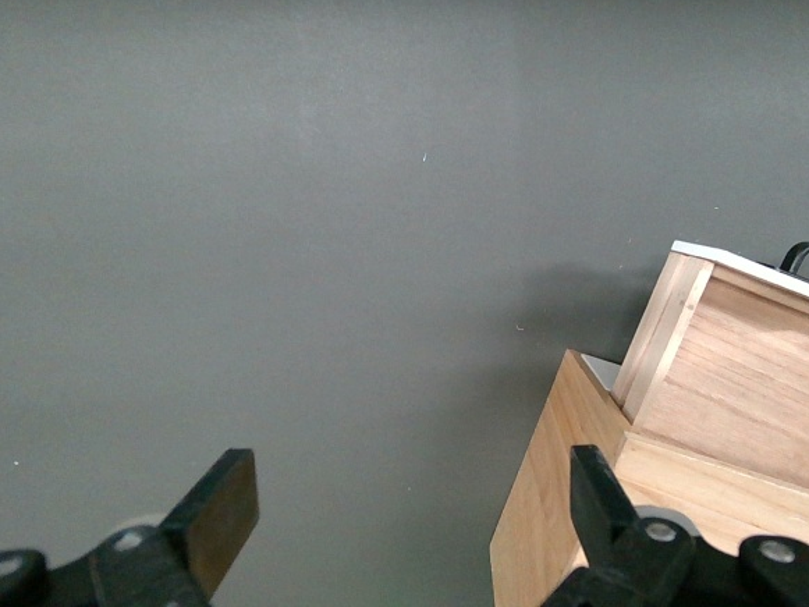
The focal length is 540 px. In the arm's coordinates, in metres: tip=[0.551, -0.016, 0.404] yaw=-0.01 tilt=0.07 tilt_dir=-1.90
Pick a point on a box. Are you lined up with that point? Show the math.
Box: pixel (557, 496)
Spot straight below the gripper: (448, 279)
Error right in the picture ≈ 0.096 m
Error up in the picture ≈ -0.176 m
Picture right, in the arm's axes = (cos(yaw), sin(yaw)) = (cos(-0.01), sin(-0.01)) = (1.000, -0.010)
Picture up, in the arm's axes = (-sin(yaw), cos(yaw)) = (0.010, 1.000)
Move = error right * picture right + error up * picture up = 0.096 * (1.000, -0.010) + (-0.176) * (0.010, 1.000) = (0.094, -0.177) m
Target = tip + move = (0.551, -0.016) + (0.094, -0.177) = (0.645, -0.193) m
Length of the move = sqrt(0.094^2 + (-0.177)^2) = 0.200 m
Lined up (within 0.02 m)? 0.200 >= 0.02, so no
